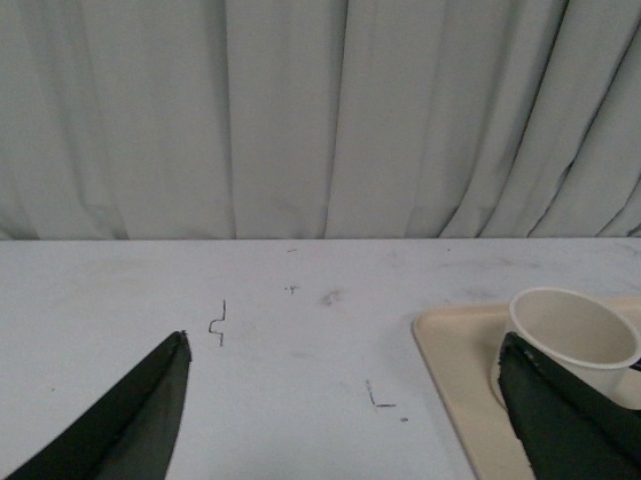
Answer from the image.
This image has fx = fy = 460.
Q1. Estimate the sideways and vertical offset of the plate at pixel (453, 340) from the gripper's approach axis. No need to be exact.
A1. 15 cm right, then 25 cm down.

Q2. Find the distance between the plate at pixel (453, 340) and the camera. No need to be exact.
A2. About 46 cm.

